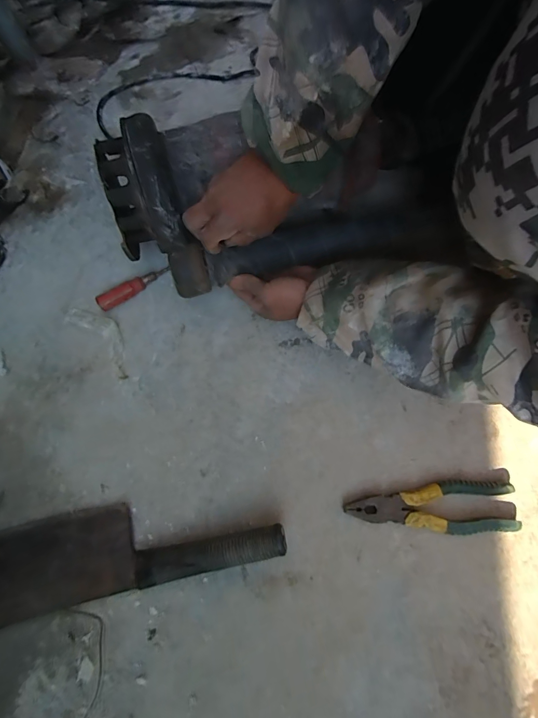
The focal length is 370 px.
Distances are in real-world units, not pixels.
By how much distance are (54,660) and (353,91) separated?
24.13 inches

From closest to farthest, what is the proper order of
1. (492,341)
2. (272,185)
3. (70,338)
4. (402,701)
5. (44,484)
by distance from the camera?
(492,341) → (272,185) → (402,701) → (44,484) → (70,338)

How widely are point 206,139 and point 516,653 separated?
641 mm

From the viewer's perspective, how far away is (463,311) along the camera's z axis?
1.027ft

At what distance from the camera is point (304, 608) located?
1.342 ft

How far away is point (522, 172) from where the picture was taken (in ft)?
0.489

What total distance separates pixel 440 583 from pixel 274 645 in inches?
7.50

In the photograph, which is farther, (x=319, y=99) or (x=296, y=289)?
(x=296, y=289)

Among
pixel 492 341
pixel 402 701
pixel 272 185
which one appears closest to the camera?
pixel 492 341

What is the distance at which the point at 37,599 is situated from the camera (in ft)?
1.348

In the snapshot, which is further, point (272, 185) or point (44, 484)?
point (44, 484)

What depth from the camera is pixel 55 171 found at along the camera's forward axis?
1.875ft

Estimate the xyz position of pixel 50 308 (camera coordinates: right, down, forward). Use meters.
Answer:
(-0.294, -0.070, 0.506)

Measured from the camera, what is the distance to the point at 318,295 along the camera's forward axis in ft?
1.315

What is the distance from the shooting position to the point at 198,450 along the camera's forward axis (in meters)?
0.455

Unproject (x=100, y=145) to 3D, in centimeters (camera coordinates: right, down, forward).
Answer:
(-17.9, -23.0, 38.9)

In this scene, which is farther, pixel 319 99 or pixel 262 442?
pixel 262 442

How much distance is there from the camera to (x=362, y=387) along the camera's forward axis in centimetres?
46.9

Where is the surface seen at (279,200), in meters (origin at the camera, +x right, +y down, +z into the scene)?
(0.012, -0.159, 0.356)

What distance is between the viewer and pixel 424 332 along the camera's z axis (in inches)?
12.93

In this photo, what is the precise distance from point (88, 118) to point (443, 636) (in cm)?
86.5

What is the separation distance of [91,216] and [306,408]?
42.2 cm

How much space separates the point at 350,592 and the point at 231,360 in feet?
0.973
